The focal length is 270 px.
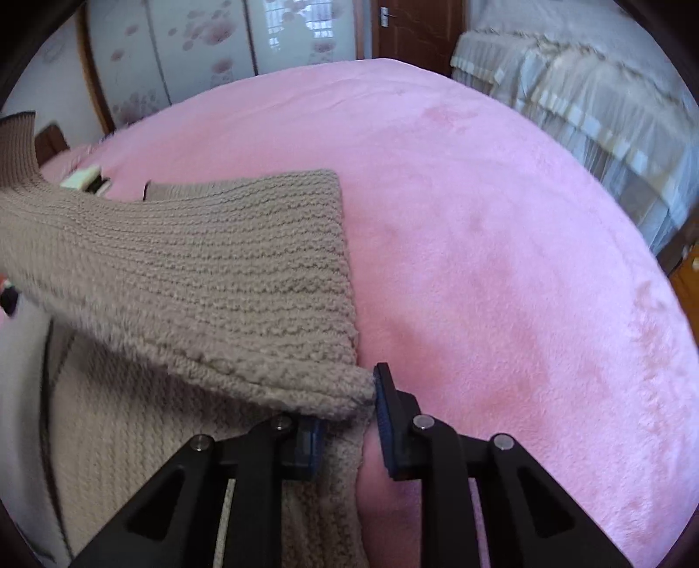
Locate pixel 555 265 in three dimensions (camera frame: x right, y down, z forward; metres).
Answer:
(0.145, -0.025, 0.148)

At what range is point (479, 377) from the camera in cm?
11.6

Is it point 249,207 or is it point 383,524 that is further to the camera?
point 249,207

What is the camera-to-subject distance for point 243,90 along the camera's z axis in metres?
0.62

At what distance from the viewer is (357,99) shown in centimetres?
37.1

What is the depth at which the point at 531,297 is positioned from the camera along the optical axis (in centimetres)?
13.6

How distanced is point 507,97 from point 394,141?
3.421ft

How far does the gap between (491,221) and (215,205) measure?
21.6 cm

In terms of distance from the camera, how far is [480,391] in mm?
113

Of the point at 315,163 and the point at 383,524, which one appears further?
the point at 315,163

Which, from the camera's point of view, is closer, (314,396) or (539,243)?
(314,396)

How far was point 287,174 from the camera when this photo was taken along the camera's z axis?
20.0cm

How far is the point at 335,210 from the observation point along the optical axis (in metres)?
0.17

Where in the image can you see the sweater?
[130,458]

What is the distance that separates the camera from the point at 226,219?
17.6 centimetres

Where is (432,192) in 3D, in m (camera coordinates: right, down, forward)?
(0.065, -0.086, 0.193)

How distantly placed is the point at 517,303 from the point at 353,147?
218 mm

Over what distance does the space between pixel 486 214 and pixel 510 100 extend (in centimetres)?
110.2
